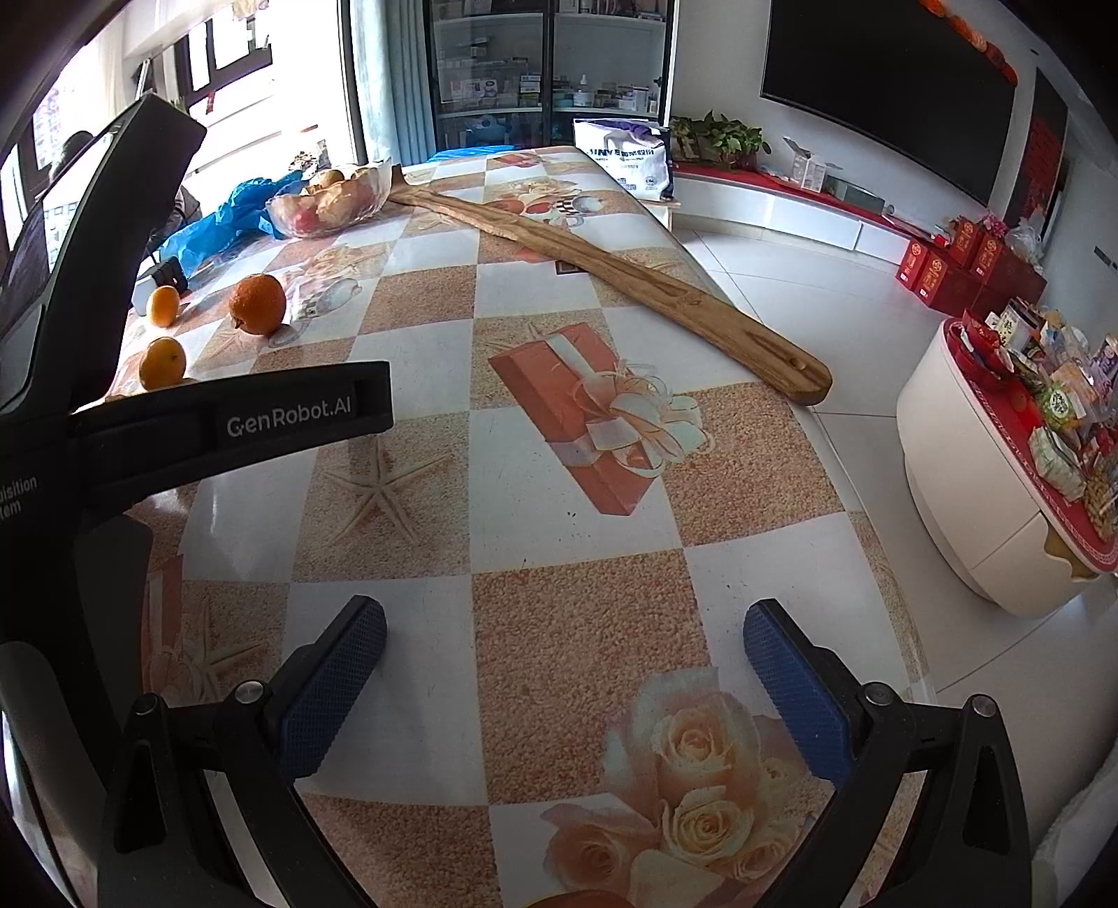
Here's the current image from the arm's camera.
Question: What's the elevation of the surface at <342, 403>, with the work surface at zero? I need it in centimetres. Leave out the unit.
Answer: 4.7

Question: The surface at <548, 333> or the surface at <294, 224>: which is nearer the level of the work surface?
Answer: surface at <548, 333>

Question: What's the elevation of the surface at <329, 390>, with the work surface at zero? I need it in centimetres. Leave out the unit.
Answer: 5.2

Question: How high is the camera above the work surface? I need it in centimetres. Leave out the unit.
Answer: 11.3

